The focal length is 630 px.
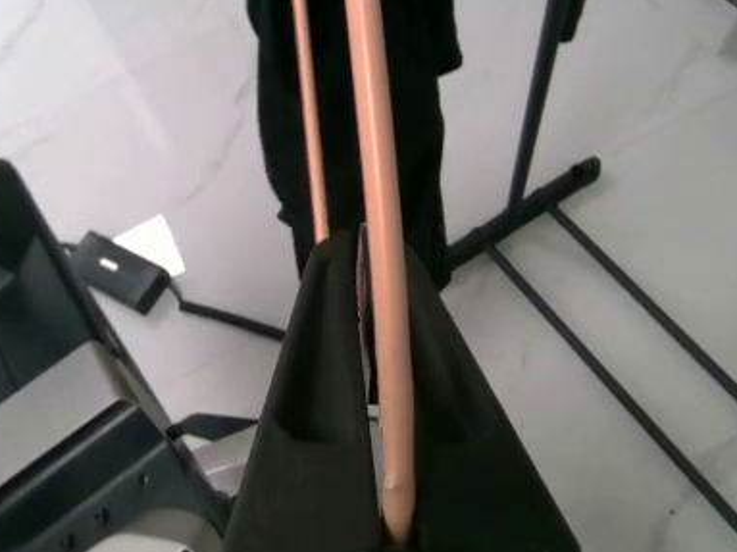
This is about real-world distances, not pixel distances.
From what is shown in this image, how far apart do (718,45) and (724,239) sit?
45.8cm

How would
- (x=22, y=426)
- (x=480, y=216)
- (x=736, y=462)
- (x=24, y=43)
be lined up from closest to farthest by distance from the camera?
(x=22, y=426), (x=736, y=462), (x=480, y=216), (x=24, y=43)

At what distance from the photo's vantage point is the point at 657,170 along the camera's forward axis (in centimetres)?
123.5

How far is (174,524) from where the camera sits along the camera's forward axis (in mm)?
367

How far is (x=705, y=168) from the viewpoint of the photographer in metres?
1.225

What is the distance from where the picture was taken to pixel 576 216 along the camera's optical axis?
1210 mm

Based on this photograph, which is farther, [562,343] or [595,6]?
[595,6]

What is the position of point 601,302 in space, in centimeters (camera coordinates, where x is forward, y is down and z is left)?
(113.3, 4.6, -40.4)

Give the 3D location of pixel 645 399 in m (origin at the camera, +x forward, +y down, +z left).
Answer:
(1.059, 0.200, -0.448)

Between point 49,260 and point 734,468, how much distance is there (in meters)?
1.020

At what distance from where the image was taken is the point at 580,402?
1.065m

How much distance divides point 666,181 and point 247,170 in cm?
82.8

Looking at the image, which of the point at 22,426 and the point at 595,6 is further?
the point at 595,6

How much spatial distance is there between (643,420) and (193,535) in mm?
867

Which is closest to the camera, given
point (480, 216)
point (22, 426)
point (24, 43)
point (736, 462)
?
point (22, 426)

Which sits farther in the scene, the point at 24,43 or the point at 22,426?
the point at 24,43

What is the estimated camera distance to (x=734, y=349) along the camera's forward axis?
1079mm

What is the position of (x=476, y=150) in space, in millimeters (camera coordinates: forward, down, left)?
(1292, -257, -216)

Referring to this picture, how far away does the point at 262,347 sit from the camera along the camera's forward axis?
113.3cm

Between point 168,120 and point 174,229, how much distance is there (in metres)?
0.302

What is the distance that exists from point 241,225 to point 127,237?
24.5 centimetres

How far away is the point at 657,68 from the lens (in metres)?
1.332

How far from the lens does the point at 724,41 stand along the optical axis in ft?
4.340
